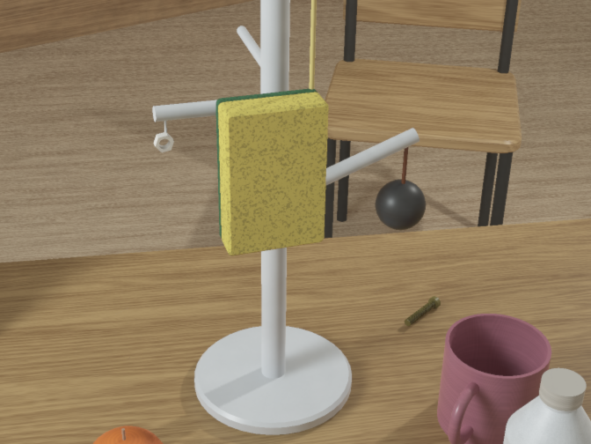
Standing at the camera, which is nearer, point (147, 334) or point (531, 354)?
point (531, 354)

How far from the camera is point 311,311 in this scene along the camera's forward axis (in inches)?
39.69

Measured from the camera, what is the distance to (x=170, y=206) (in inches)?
107.01

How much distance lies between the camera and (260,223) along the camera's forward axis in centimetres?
68.5

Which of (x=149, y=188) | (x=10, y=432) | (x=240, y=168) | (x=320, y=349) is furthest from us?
(x=149, y=188)

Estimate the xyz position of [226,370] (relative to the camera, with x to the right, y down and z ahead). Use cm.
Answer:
(-6.4, 13.7, 90.3)

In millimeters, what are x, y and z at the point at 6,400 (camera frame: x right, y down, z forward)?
(-260, 160, 885)

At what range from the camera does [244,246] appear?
2.266 ft

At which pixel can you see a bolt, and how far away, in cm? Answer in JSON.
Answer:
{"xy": [423, 310], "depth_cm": 99.6}

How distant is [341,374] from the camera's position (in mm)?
900

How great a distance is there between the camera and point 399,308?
3.328 feet

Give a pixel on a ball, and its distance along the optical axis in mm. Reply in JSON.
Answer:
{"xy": [400, 204], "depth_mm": 836}

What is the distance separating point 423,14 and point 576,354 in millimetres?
1532

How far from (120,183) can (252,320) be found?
6.239 feet

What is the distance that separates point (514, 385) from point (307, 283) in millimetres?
312

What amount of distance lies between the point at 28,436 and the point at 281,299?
247 mm

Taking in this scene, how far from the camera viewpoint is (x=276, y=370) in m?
0.89

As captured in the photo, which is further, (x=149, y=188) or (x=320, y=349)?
(x=149, y=188)

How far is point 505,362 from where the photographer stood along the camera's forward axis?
88.8cm

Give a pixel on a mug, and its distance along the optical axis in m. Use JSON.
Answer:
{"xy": [484, 391], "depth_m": 0.804}

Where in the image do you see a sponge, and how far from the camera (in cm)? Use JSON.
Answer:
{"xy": [272, 170], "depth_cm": 66.7}
